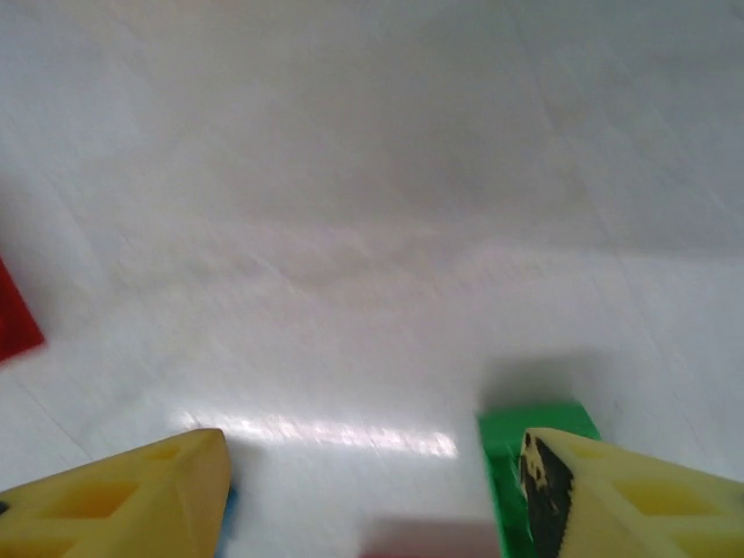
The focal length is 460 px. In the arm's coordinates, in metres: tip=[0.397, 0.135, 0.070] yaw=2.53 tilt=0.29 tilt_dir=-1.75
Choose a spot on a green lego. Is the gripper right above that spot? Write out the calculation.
Green lego: pixel (502, 429)
Where the gripper would land: (395, 354)
Offset right in the image ≈ 0.034 m
Offset up in the image ≈ -0.019 m
Image right, in the arm's axes = (cos(yaw), sin(yaw)) = (cos(2.53), sin(2.53)) = (-0.819, 0.574)
Image up, in the arm's axes = (-sin(yaw), cos(yaw)) = (-0.574, -0.819)
Move = offset right * image right + offset up * image up = 0.034 * (-0.819, 0.574) + (-0.019) * (-0.574, -0.819) = (-0.017, 0.035) m
Target = tip + move = (0.397, 0.135) + (-0.017, 0.035) = (0.380, 0.170) m
Length of the move = sqrt((-0.017)^2 + 0.035^2) = 0.039 m
Lined up (within 0.02 m)? 0.039 >= 0.02, so no
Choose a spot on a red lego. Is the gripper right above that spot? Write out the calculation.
Red lego: pixel (21, 336)
Where the gripper would land: (395, 354)
Offset right in the image ≈ -0.131 m
Offset up in the image ≈ 0.004 m
Image right, in the arm's axes = (cos(yaw), sin(yaw)) = (cos(2.53), sin(2.53)) = (-0.819, 0.574)
Image up, in the arm's axes = (-sin(yaw), cos(yaw)) = (-0.574, -0.819)
Move = offset right * image right + offset up * image up = -0.131 * (-0.819, 0.574) + 0.004 * (-0.574, -0.819) = (0.105, -0.078) m
Target = tip + move = (0.397, 0.135) + (0.105, -0.078) = (0.502, 0.057) m
Length of the move = sqrt(0.105^2 + (-0.078)^2) = 0.131 m
Lined up (within 0.02 m)? 0.131 >= 0.02, so no
